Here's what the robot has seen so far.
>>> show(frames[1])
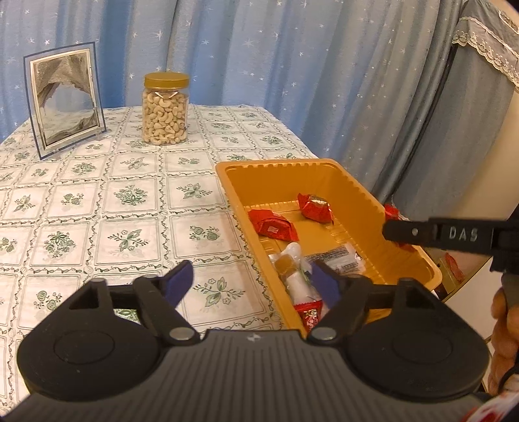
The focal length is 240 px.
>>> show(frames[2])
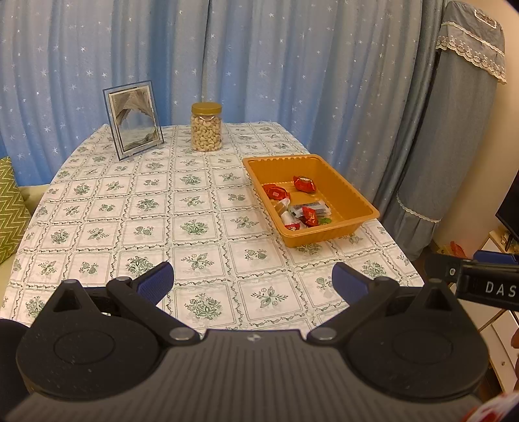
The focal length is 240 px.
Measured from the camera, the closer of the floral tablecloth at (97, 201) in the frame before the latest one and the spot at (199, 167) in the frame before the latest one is the floral tablecloth at (97, 201) in the frame before the latest one.
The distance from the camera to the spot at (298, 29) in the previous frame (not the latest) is 692mm.
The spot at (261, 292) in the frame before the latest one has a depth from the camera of 257mm.
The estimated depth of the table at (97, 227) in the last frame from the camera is 423mm.
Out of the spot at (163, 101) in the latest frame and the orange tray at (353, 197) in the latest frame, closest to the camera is the orange tray at (353, 197) in the latest frame.
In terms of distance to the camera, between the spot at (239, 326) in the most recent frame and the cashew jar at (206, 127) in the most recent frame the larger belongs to the cashew jar at (206, 127) in the most recent frame.
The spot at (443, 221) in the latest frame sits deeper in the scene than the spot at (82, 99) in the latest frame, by 570mm.
